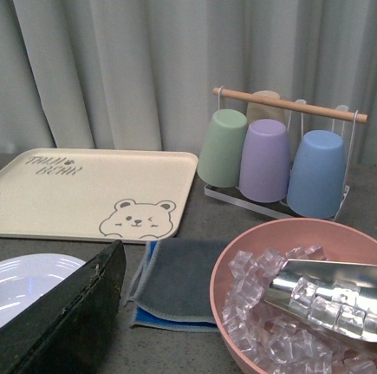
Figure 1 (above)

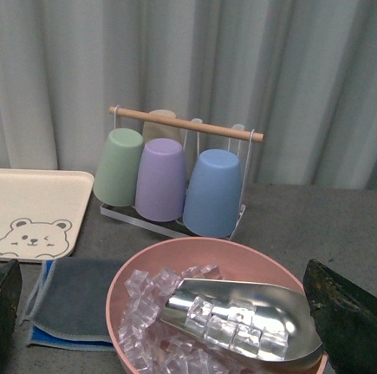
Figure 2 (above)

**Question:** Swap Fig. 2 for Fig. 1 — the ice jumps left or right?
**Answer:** Right.

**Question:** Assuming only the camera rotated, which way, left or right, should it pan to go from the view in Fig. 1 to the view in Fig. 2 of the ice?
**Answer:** Right.

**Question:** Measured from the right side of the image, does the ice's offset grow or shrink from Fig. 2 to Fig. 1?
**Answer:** Shrink.

